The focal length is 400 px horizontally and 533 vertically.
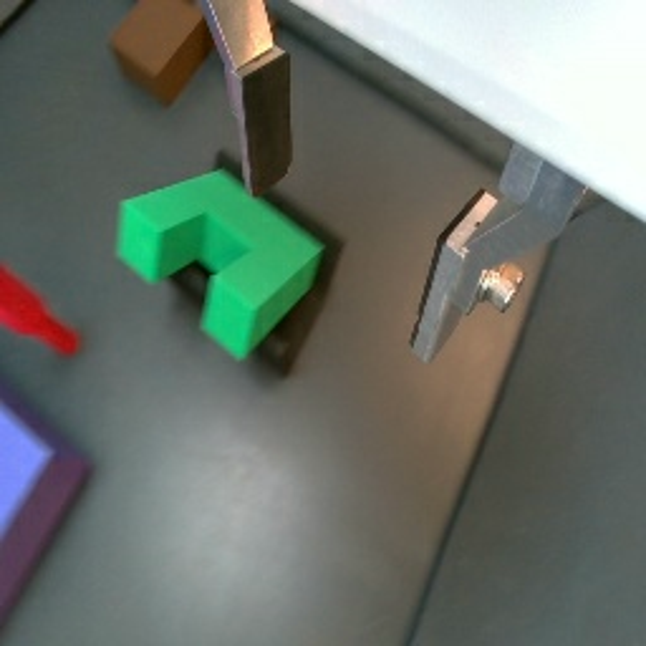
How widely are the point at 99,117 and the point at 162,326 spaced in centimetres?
17.9

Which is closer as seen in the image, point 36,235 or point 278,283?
point 278,283

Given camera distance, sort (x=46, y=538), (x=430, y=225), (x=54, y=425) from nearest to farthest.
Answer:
1. (x=46, y=538)
2. (x=54, y=425)
3. (x=430, y=225)

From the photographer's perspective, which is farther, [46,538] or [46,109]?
[46,109]

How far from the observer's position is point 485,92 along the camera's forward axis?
0.232 ft

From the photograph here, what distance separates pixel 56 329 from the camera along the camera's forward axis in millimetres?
287

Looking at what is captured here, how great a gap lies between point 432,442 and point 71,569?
26.6cm

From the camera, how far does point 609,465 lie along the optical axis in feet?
0.789

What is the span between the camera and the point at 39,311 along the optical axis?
10.43 inches

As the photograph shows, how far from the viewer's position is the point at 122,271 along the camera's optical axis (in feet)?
1.086

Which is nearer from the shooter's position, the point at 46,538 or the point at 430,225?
the point at 46,538

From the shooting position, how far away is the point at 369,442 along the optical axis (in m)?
0.299

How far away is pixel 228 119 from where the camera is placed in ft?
1.230

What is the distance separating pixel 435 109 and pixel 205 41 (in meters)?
0.228

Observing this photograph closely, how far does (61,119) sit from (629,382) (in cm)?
49.2

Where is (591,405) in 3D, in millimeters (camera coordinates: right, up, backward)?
(186, -40, -263)

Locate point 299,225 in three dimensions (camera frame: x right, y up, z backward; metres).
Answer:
(-0.013, 0.059, -0.309)

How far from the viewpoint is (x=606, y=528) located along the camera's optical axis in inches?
8.94

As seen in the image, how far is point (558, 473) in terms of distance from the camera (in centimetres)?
25.5

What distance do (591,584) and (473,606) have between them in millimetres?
67

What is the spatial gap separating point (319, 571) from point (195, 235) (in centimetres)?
19.5

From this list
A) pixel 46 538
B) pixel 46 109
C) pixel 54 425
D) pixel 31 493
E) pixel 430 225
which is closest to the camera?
pixel 31 493

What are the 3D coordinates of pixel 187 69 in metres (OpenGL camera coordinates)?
(-0.123, 0.186, -0.378)
